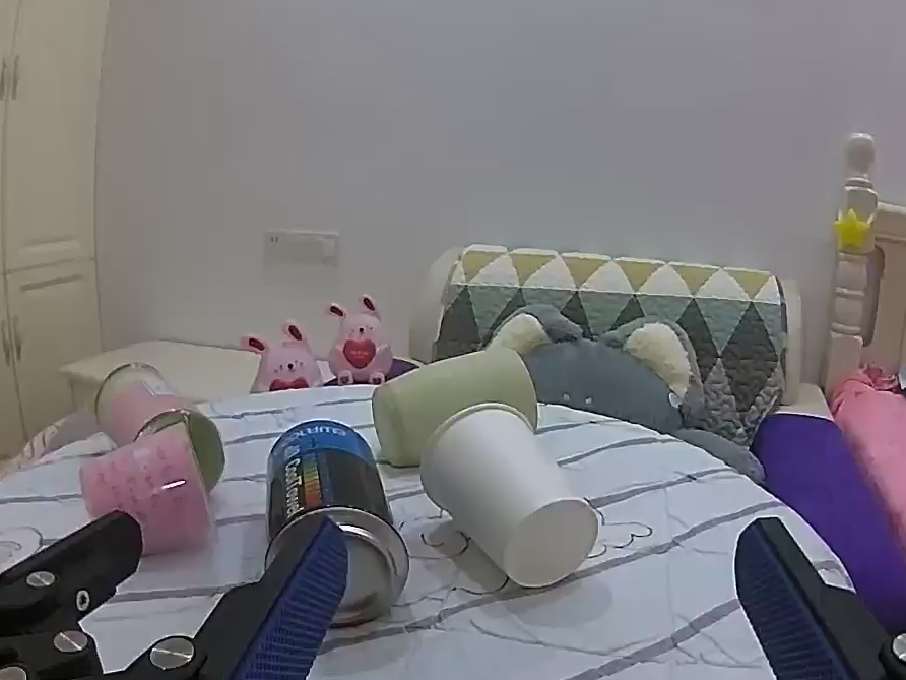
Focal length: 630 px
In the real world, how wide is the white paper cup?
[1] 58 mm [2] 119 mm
[1]
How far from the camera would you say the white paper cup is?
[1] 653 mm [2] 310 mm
[2]
